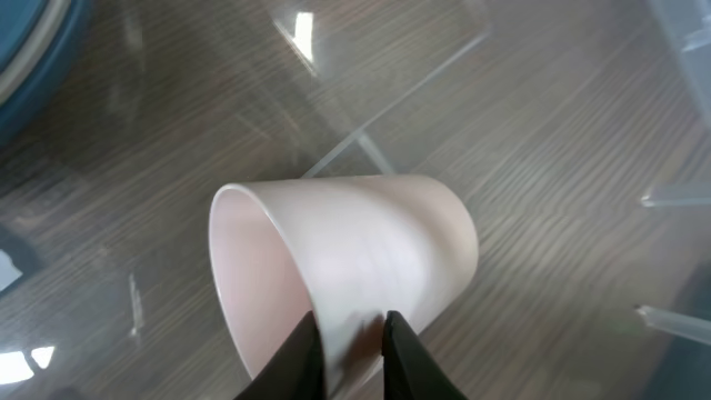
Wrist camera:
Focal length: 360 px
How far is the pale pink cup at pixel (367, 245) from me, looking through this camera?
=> 3.9 in.
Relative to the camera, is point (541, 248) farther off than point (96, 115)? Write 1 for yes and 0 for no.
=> 1
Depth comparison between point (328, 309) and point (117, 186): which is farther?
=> Point (117, 186).
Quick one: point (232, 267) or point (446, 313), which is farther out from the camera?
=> Point (446, 313).
